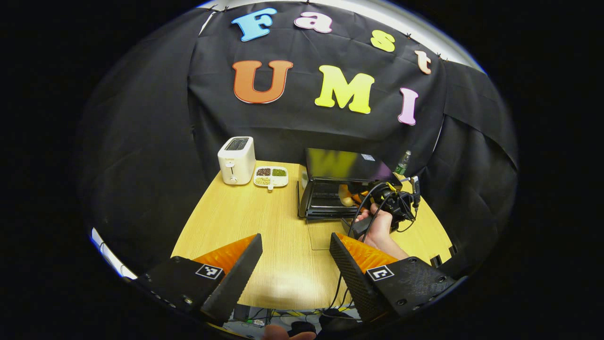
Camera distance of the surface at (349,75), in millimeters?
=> 596 mm.
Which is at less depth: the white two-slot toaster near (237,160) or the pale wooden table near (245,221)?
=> The pale wooden table.
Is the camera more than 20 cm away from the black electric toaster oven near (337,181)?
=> Yep.
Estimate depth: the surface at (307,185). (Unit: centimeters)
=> 39.1 cm.
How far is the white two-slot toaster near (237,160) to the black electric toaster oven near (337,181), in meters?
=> 0.351 m.
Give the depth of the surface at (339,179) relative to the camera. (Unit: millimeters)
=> 388 mm.
